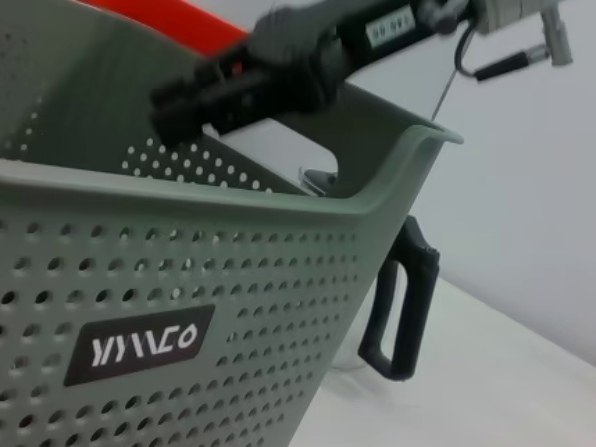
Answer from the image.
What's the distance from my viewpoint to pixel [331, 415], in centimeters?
Maybe 53.0 cm.
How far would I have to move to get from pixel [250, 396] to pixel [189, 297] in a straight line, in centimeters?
Best guess: 8.6 cm.
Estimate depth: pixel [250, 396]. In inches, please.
Roughly 13.8 in from the viewpoint.
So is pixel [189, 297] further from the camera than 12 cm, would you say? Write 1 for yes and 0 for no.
1
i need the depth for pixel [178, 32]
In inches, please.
It's about 19.7 in away.
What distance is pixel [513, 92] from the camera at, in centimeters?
Close to 93.6 cm.
